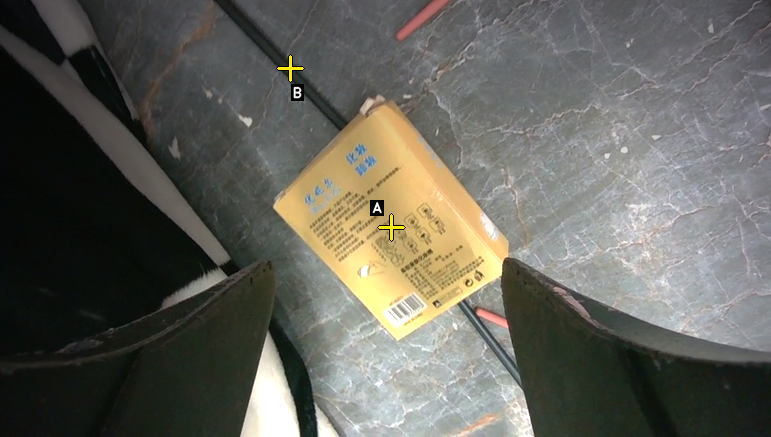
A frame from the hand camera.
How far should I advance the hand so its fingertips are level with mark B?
About 9.9 centimetres.
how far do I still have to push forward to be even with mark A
About 2.3 centimetres.
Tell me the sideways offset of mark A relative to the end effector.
0.2 centimetres to the right.
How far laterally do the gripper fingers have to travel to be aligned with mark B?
4.7 centimetres to the left.
